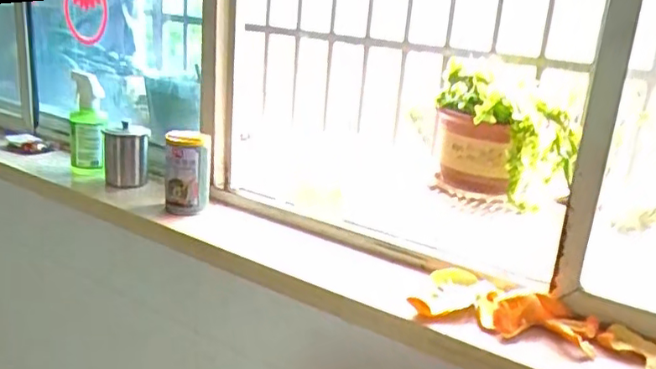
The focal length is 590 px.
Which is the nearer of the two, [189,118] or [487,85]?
[189,118]

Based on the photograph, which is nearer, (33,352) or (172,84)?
(172,84)

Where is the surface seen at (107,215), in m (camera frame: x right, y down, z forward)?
(-0.335, 0.048, 0.899)

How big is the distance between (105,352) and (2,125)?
501 mm

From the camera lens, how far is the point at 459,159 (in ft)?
4.376

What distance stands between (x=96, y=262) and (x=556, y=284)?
0.730 meters

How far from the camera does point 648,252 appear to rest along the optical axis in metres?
1.198

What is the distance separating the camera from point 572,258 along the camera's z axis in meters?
0.675

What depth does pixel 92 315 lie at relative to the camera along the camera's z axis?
1.109 meters

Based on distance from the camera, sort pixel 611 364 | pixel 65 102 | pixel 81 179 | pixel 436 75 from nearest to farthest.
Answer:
pixel 611 364, pixel 81 179, pixel 65 102, pixel 436 75

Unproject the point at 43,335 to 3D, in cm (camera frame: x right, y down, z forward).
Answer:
(-59.3, 31.5, 123.0)

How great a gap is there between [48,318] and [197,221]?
51.4 cm

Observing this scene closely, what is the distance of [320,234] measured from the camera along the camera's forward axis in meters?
0.849

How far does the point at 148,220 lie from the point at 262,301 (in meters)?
0.212

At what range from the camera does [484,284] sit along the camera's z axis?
2.408 feet

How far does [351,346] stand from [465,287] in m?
0.159

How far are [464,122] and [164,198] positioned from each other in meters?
0.689

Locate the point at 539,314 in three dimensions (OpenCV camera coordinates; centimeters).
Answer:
(23.6, 14.4, 65.8)

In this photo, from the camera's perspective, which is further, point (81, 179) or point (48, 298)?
point (48, 298)

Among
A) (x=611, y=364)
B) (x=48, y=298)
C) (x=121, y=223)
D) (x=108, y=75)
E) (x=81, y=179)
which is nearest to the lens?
(x=611, y=364)

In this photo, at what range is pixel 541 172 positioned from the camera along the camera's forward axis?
54.65 inches

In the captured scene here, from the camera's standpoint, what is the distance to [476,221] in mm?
1248

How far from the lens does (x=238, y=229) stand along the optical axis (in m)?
0.897
